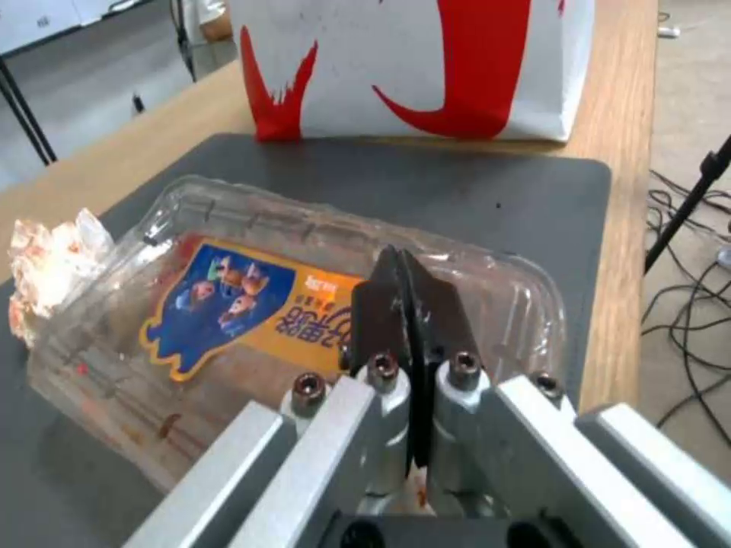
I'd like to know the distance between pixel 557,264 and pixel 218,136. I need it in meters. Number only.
0.37
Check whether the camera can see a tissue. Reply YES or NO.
YES.
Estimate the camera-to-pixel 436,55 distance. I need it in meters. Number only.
0.23
